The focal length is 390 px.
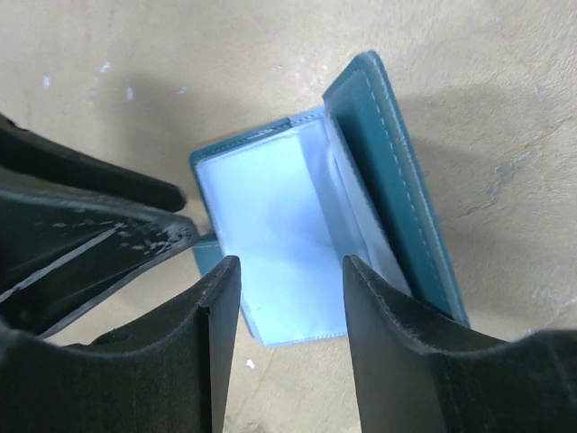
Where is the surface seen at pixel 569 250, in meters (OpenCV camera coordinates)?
(0.100, 0.012, 0.136)

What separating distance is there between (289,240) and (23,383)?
134 millimetres

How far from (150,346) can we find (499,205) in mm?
130

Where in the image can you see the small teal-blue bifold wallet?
[392, 172]

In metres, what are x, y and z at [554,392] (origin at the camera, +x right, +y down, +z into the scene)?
(0.023, 0.016, 0.033)

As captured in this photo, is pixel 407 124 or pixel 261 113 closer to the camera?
pixel 407 124

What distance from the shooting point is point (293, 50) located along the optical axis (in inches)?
6.50

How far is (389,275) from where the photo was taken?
0.12 meters

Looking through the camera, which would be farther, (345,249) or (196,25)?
(196,25)

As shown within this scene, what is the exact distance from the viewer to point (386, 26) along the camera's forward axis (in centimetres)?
14.6

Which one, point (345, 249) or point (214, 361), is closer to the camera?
point (214, 361)

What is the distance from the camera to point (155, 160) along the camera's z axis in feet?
0.71

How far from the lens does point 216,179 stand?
6.93 inches

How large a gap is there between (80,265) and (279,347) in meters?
0.11

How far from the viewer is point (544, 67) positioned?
0.415 feet

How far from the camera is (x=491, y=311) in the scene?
0.503 feet

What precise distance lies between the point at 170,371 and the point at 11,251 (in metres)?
0.11

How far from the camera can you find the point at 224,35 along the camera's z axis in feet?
0.58
